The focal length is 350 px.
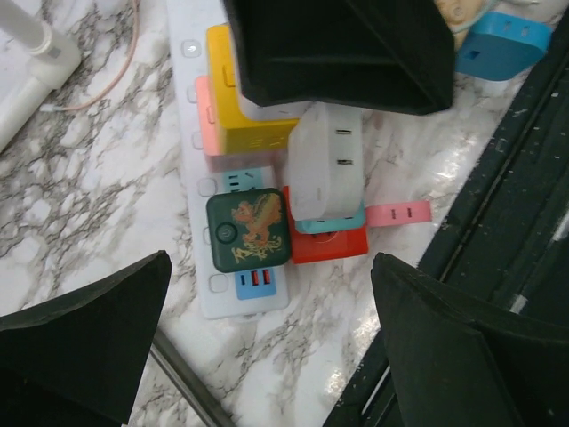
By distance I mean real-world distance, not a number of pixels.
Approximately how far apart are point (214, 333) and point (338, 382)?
0.128 metres

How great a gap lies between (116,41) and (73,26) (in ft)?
0.170

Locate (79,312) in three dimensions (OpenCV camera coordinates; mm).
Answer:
(-51, 23, 85)

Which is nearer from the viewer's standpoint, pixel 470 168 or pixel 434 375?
pixel 434 375

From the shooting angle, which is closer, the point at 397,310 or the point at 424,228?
the point at 397,310

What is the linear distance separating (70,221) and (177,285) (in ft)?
0.436

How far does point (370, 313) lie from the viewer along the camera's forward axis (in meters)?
0.328

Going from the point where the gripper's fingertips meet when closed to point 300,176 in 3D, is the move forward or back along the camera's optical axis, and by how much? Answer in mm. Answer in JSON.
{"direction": "forward", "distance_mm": 30}

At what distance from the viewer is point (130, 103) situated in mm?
357

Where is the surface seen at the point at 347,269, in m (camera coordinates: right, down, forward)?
(0.057, 0.050, 0.331)

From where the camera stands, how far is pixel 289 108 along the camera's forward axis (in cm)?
17.8

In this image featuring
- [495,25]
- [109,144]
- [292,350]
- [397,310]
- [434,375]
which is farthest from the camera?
[109,144]

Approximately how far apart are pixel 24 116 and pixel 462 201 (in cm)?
44.4

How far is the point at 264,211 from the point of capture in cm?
25.1

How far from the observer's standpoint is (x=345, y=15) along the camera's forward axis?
87mm

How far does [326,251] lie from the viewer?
259 mm

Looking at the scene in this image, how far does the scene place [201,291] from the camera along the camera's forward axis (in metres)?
0.303

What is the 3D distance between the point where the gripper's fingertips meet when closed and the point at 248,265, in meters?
0.104

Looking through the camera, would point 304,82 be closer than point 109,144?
Yes

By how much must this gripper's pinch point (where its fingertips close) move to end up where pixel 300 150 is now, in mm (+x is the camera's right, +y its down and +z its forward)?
(13, -53, 30)

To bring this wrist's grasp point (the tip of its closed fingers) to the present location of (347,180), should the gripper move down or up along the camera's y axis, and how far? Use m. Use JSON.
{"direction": "up", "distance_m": 0.035}

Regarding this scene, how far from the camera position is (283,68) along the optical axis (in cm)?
11.3

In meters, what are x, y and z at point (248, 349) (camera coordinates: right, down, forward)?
(-0.037, 0.128, 0.338)

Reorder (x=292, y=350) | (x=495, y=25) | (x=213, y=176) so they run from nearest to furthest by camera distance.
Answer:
1. (x=495, y=25)
2. (x=213, y=176)
3. (x=292, y=350)

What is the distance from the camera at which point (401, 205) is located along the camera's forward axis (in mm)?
262

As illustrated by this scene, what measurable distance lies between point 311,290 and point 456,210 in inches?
6.14

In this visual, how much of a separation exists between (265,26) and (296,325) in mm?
284
